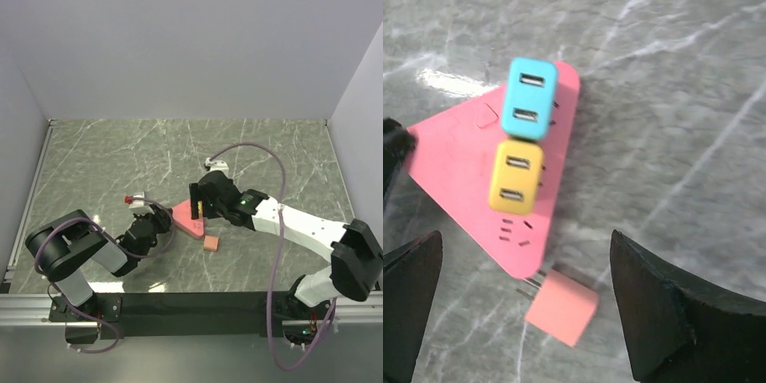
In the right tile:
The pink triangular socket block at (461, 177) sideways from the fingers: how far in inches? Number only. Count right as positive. -1.8
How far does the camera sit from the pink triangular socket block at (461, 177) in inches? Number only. 8.8
